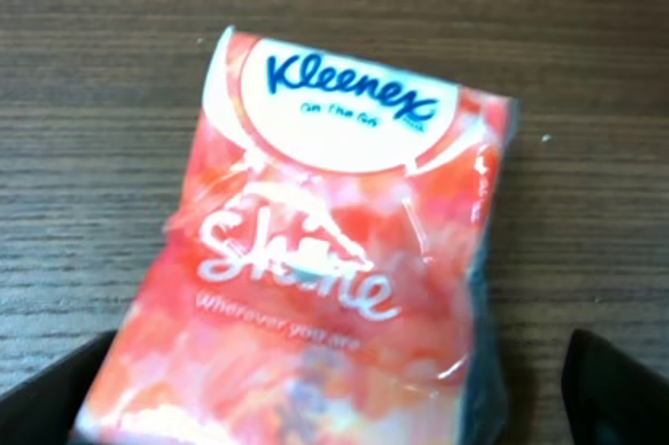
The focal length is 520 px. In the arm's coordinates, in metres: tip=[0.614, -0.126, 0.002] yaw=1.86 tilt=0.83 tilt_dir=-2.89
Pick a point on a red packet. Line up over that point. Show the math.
Red packet: at (306, 352)
Going straight down, the gripper lands at: (346, 358)
Offset right in the picture ~ -0.007 m
Offset up in the picture ~ 0.000 m
Picture right, in the arm's axes = (cos(yaw), sin(yaw)) = (cos(1.86), sin(1.86)) = (-0.285, 0.958)
Picture up, in the arm's axes = (-sin(yaw), cos(yaw)) = (-0.958, -0.285)
Move = offset right * picture right + offset up * picture up = -0.007 * (-0.285, 0.958) + 0.000 * (-0.958, -0.285) = (0.002, -0.007) m
New position = tip + move = (0.614, -0.126) + (0.002, -0.007) = (0.616, -0.133) m
Distance to move = sqrt(0.002**2 + (-0.007)**2) = 0.007 m
Lined up before moving (within 0.02 m)? 0.007 < 0.02, so yes
